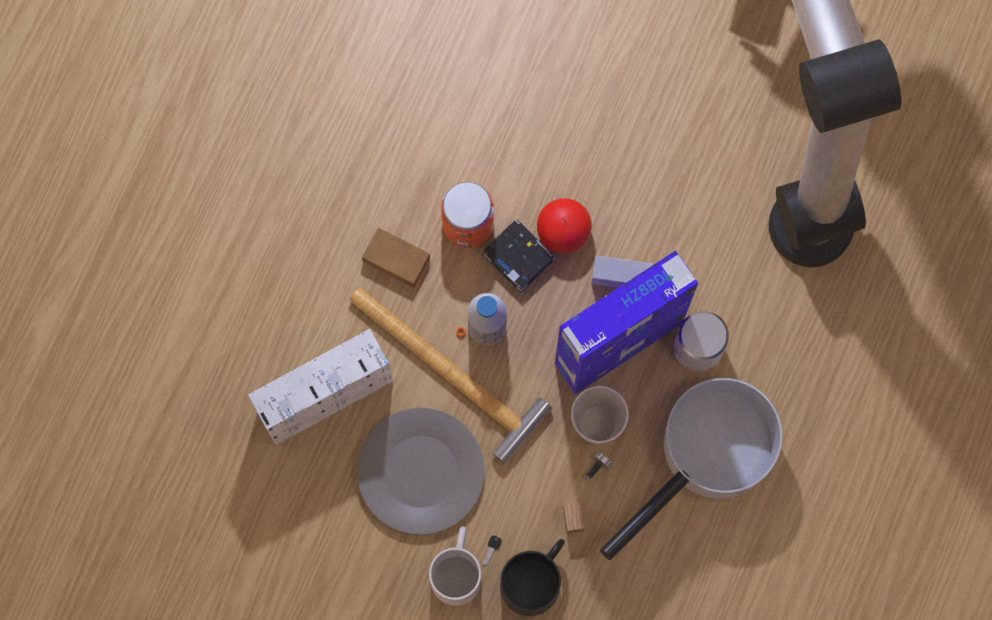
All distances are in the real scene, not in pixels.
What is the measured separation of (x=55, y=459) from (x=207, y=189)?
47.0cm

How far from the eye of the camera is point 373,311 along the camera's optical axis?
3.907 meters

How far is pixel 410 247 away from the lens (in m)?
3.920

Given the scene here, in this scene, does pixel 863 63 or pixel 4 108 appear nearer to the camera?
pixel 863 63

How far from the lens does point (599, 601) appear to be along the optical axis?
12.629 feet

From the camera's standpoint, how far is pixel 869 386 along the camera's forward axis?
391.1cm

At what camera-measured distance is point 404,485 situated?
387.8 centimetres

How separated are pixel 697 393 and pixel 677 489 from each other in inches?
6.81

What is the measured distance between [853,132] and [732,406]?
60.1 cm

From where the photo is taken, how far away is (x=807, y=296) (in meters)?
3.938

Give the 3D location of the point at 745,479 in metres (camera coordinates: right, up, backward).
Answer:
(0.373, -0.253, -3.880)

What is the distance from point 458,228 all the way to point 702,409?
46.0 cm

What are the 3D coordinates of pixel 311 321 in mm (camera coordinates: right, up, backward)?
(-280, -17, -3929)

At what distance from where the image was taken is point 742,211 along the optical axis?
3.962m

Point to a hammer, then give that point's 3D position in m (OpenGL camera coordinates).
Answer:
(459, 379), at (-0.055, -0.104, -3.887)

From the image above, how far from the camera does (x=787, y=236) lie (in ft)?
12.859

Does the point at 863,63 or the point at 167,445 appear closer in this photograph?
the point at 863,63

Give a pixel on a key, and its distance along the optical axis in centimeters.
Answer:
[493,546], 386.2 centimeters
